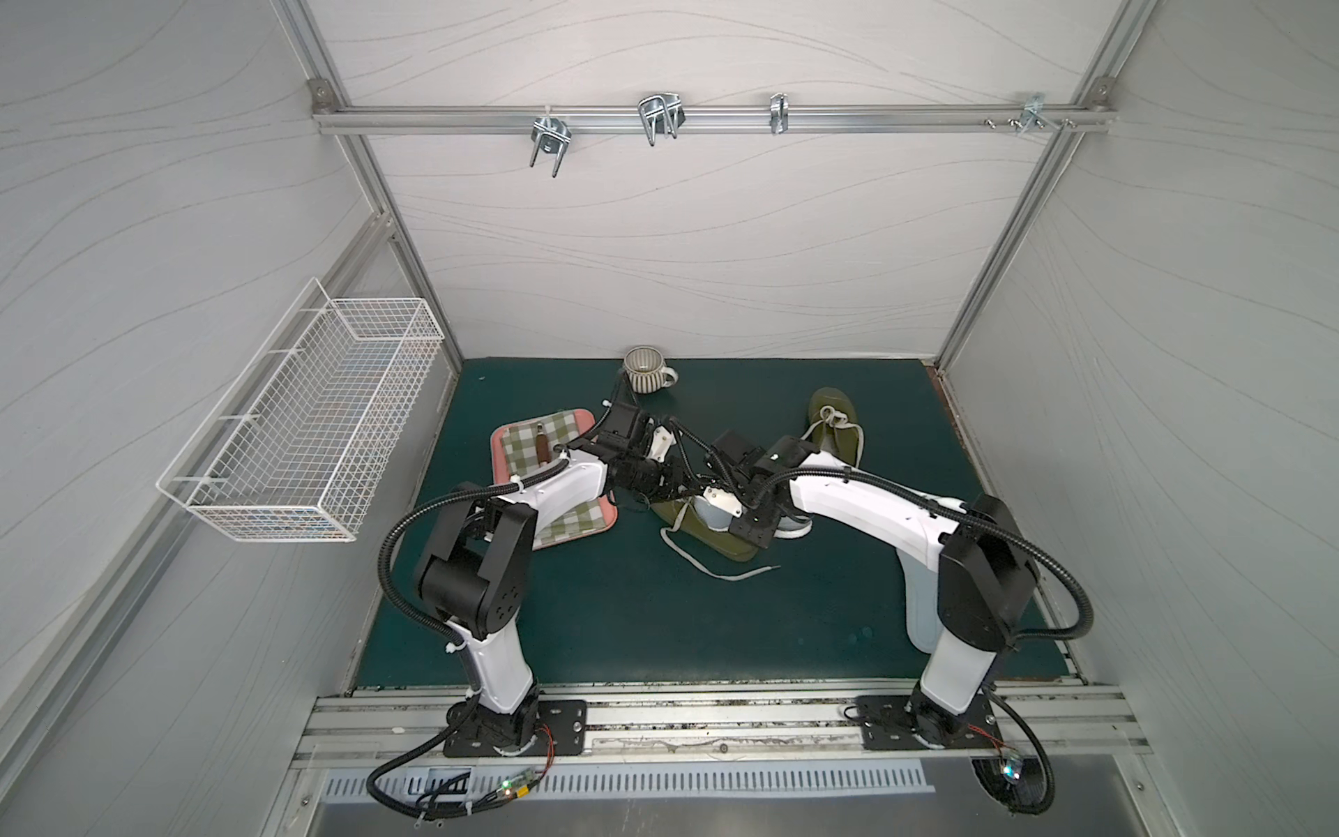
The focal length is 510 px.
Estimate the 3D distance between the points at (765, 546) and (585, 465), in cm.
29.8
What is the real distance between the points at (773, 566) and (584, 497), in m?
0.421
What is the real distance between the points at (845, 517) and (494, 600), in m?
0.372
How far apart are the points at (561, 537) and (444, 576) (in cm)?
44.5
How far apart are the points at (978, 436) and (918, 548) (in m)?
0.798
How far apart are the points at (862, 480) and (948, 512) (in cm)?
9.2
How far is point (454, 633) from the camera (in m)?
0.530
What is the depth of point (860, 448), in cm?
107.5
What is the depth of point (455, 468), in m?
1.033
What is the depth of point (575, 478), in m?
0.620
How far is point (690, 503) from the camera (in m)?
0.902
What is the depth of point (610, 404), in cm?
77.9
